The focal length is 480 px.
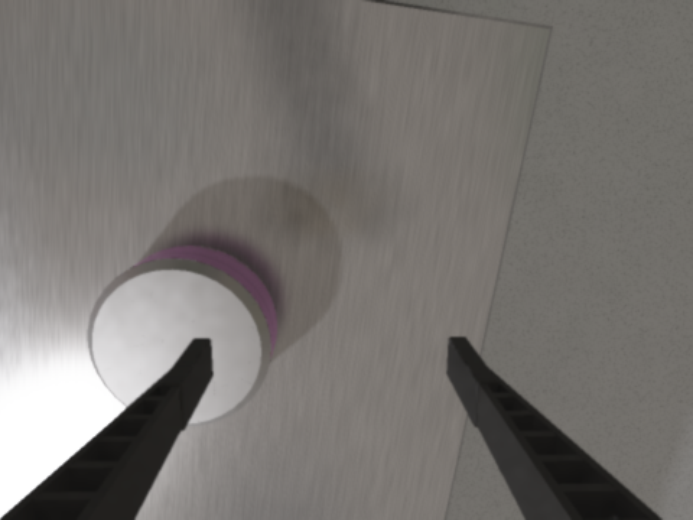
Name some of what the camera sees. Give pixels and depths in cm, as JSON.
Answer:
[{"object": "can", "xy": [176, 314], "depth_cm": 21.6}]

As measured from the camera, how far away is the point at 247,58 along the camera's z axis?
0.732 ft

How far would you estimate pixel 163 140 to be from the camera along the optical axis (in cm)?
23.1

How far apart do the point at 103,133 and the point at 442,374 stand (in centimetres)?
21.4

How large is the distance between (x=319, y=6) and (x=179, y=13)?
0.064 metres

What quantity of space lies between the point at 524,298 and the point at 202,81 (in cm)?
84.3

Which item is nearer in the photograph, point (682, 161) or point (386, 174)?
point (386, 174)

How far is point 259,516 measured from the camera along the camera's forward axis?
286mm

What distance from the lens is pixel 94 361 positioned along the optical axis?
222 mm

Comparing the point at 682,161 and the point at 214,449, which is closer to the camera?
the point at 214,449

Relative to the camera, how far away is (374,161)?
0.236 meters

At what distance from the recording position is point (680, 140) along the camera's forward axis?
2.863 ft

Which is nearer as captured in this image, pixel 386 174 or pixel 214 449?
pixel 386 174

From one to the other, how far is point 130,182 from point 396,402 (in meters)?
0.182

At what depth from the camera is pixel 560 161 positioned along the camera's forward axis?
2.873 feet

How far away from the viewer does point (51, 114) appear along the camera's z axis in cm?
22.7

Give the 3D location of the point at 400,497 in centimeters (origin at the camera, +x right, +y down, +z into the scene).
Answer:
(3.2, 14.2, 28.6)

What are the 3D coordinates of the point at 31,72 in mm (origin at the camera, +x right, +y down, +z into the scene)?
(-146, -87, 222)
